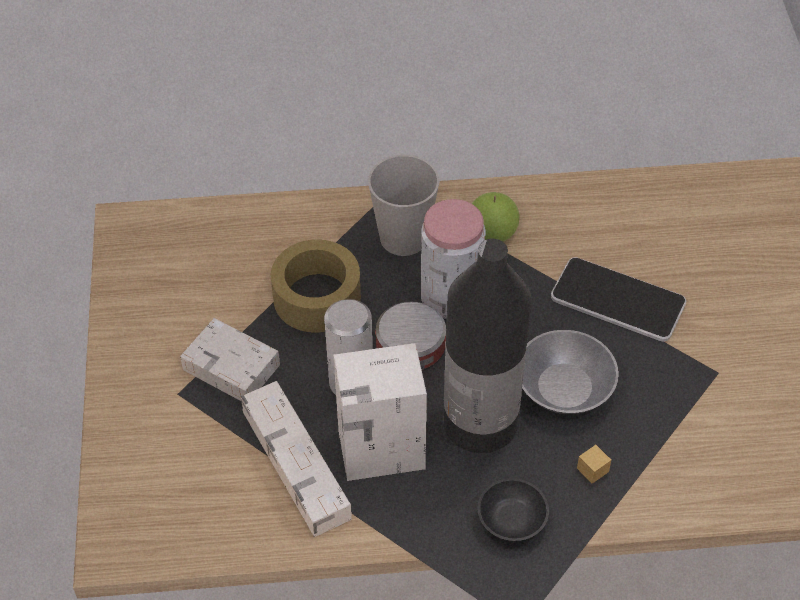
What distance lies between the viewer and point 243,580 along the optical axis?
158.5 centimetres

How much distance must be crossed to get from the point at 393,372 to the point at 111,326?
1.387 feet

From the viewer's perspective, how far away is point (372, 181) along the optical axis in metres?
1.797

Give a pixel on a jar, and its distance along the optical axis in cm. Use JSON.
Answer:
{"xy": [448, 248], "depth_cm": 167.9}

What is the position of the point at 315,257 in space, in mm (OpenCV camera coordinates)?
(-106, -53, 1806)

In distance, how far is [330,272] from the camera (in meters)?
1.824

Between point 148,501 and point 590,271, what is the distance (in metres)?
0.618

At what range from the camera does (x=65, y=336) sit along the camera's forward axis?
2560 mm

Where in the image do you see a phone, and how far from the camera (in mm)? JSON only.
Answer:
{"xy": [619, 299], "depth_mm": 1794}

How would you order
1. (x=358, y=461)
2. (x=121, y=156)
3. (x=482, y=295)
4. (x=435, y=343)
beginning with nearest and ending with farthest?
(x=482, y=295) → (x=358, y=461) → (x=435, y=343) → (x=121, y=156)

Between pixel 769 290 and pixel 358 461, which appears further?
pixel 769 290

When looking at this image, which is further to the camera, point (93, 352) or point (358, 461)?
point (93, 352)

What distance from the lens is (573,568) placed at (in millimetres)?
2274

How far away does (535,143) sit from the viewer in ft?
9.352

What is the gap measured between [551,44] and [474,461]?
61.65 inches

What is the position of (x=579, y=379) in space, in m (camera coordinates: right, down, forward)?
(0.214, 0.095, 1.724)

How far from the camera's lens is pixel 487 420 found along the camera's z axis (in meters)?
1.612

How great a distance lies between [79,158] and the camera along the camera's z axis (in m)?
2.830

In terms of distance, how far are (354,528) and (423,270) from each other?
1.082ft
